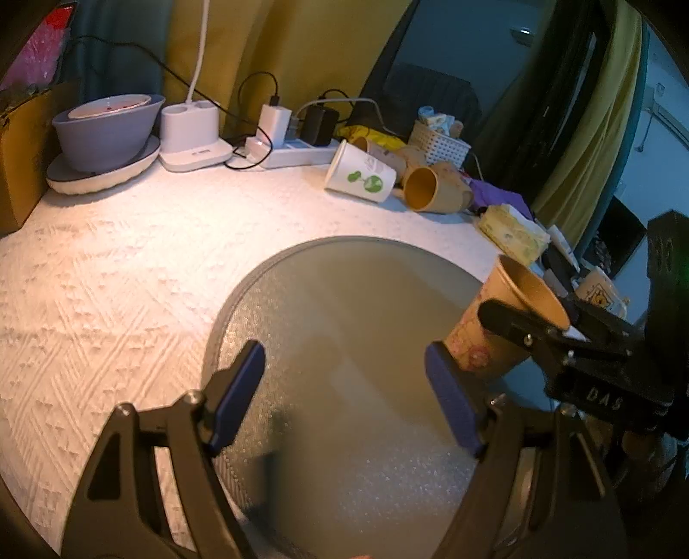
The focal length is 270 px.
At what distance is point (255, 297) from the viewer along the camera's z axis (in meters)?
0.180

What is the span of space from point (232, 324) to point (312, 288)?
0.230ft

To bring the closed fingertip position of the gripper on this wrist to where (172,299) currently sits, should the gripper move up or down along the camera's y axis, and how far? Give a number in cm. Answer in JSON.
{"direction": "up", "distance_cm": 2.0}

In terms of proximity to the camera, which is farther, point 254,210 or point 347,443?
point 254,210

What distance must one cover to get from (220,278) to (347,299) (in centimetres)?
9.9

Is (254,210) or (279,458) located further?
(254,210)

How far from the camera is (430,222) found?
373mm

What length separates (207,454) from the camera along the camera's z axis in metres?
0.054

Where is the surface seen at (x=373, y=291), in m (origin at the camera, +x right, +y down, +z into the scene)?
(0.025, 0.011, 0.222)

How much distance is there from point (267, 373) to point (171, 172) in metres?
0.286

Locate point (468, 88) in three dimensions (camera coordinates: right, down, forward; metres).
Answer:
(0.379, -0.576, 0.577)

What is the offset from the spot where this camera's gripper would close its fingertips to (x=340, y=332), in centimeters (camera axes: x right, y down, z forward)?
(-0.1, 0.3, 5.1)

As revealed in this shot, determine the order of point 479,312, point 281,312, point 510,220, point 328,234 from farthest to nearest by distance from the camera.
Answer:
point 510,220, point 328,234, point 281,312, point 479,312

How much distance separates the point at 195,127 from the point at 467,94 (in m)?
0.756

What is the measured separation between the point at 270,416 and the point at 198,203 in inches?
8.69

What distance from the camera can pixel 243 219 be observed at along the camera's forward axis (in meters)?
0.243

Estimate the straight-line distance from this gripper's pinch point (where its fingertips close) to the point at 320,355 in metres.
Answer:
0.039

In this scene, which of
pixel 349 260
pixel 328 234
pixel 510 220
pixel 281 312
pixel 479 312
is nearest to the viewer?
pixel 479 312

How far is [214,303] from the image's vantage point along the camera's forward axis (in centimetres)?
16.6

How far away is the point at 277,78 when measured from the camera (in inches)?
12.20

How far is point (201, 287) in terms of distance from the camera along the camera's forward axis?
0.171 meters

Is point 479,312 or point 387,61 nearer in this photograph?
point 479,312

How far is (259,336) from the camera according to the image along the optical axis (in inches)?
6.24

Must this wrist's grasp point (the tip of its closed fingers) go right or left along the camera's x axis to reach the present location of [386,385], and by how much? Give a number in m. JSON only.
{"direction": "right", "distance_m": 0.028}

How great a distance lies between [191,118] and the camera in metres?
0.264

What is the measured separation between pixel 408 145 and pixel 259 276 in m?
0.389

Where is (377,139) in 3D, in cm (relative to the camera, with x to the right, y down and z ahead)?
(6.2, -24.9, 42.3)
